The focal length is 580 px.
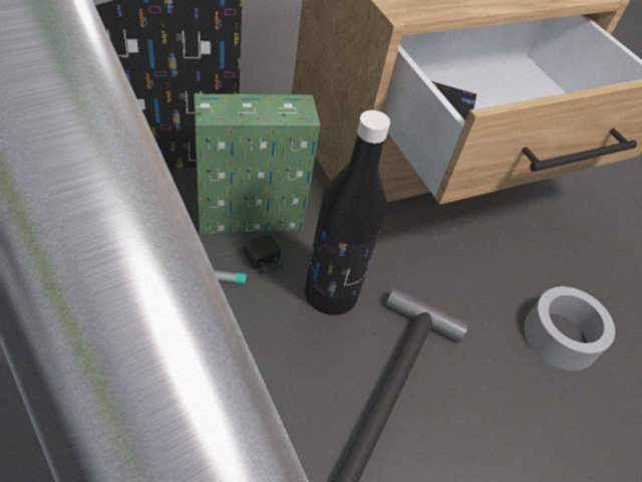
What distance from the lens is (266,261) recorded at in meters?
0.817

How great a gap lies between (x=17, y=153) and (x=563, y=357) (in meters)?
0.727

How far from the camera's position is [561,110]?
0.666m

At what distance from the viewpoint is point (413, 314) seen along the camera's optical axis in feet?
2.574

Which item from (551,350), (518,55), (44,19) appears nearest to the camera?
(44,19)

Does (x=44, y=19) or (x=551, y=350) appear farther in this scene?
(x=551, y=350)

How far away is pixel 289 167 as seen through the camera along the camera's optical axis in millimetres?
774

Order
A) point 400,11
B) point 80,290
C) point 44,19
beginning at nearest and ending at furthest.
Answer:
point 80,290, point 44,19, point 400,11

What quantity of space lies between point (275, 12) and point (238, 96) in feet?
2.050

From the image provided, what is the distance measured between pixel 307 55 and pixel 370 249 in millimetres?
389

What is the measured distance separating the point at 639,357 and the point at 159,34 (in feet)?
2.563

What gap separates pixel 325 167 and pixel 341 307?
0.924 ft

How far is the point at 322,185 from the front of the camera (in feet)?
3.107

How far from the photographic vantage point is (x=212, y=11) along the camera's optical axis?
2.413 feet

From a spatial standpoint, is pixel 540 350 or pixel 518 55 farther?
pixel 518 55

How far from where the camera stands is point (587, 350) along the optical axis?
74.6cm

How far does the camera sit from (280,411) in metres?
0.690

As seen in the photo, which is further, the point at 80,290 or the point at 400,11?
the point at 400,11

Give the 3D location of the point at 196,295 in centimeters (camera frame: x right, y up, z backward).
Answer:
(-4.6, -2.0, -21.5)

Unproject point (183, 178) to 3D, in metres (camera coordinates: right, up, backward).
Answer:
(-0.217, 0.099, -0.915)

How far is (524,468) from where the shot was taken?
684 mm

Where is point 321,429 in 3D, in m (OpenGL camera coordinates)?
(0.001, -0.221, -0.682)

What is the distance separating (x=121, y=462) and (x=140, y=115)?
13.5cm
